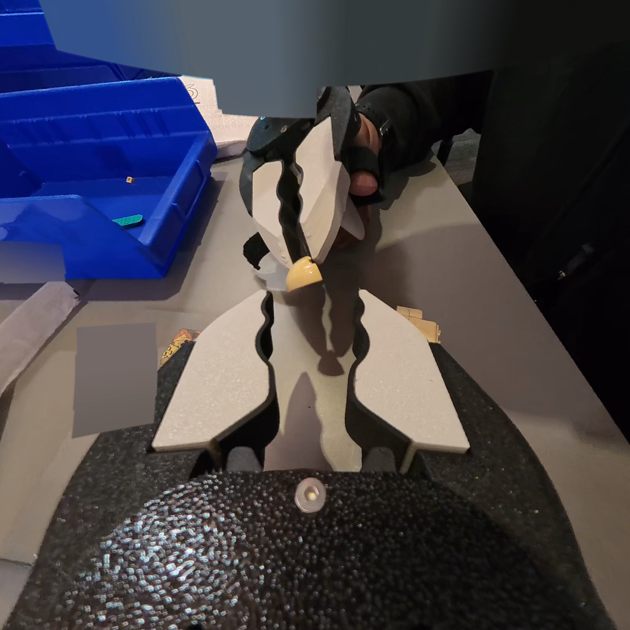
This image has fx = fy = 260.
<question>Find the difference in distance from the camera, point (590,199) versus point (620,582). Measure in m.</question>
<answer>About 0.047m.</answer>
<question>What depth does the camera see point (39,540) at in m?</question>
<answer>About 0.162m.</answer>
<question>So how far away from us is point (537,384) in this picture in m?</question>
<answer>About 0.188m.</answer>
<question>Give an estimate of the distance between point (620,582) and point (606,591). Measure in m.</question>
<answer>About 0.009m.</answer>
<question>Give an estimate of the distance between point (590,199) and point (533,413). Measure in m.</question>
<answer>About 0.152m.</answer>
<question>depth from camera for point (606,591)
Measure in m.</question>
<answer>About 0.133m.</answer>
